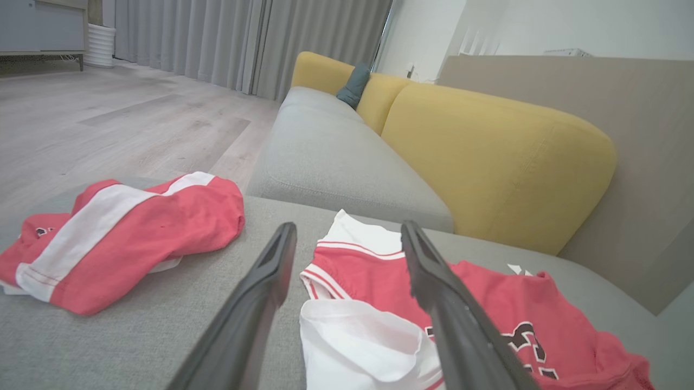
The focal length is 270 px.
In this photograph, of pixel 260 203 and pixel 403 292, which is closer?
pixel 403 292

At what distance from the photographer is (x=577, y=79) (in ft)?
2.811

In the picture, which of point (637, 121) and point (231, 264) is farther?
point (637, 121)

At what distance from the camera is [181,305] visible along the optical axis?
22.7 centimetres

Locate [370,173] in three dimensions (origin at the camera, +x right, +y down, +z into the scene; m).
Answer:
(0.066, -0.095, 0.747)

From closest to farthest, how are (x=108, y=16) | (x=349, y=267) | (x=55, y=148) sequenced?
(x=349, y=267), (x=55, y=148), (x=108, y=16)

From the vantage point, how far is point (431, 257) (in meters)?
0.090

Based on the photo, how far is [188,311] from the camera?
8.79 inches

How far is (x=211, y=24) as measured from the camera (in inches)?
117.83

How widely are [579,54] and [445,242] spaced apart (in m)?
1.028

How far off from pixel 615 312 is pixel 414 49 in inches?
93.78

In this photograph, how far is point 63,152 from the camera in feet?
3.360

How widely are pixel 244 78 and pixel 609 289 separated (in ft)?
12.336

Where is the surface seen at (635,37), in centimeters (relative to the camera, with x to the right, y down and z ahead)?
(110.3, -64.8, 92.7)

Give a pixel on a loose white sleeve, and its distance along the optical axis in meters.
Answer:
(357, 341), 0.217 meters

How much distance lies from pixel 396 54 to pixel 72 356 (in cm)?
311.0

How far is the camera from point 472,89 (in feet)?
4.609

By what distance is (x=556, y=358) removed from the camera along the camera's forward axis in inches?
11.05
